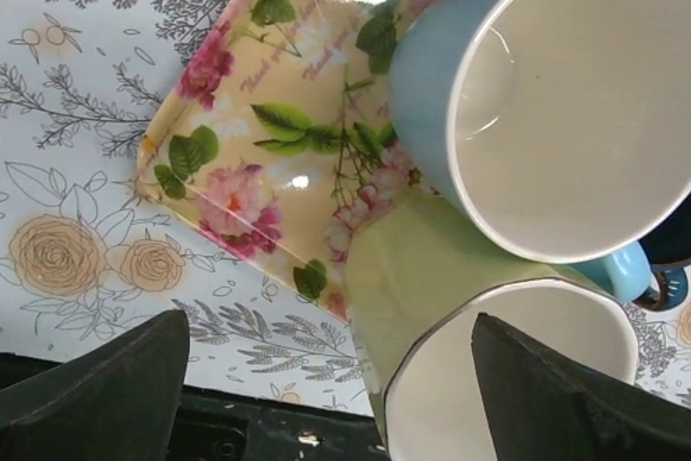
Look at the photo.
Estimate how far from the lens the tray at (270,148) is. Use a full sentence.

Measured from the camera, the tray at (270,148) is 23.7 cm away.

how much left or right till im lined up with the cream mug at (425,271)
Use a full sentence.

Relative to the jaws, the side-to-side position of the cream mug at (425,271) is 3.0 cm to the right.

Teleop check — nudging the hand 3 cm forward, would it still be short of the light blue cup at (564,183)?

Yes

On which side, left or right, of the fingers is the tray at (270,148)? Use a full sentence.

Horizontally, the tray at (270,148) is offset from the gripper to the left.

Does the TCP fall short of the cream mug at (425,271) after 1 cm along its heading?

Yes

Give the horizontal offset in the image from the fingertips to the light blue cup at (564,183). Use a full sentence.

The lateral move that lines the hand up with the light blue cup at (564,183) is 7.8 cm to the right.

